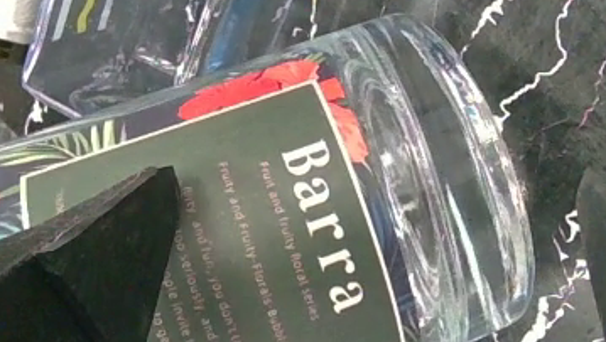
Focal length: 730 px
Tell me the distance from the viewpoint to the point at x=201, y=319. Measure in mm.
161 millimeters.
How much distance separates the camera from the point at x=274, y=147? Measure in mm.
163 millimeters.
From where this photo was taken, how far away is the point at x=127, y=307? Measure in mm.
128 millimeters.
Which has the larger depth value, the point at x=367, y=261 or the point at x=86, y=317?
The point at x=367, y=261.
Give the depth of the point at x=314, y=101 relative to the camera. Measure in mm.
167 millimeters.
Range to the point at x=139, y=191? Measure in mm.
133 millimeters.
